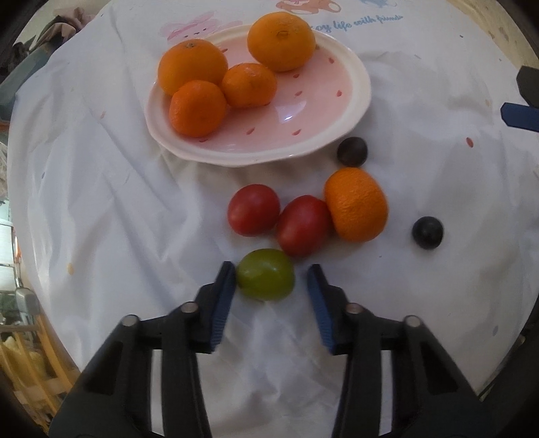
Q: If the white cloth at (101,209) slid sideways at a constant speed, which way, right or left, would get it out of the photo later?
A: right
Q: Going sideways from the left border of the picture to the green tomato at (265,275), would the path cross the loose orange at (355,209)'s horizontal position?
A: no
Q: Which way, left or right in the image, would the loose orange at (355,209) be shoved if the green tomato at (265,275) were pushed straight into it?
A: right
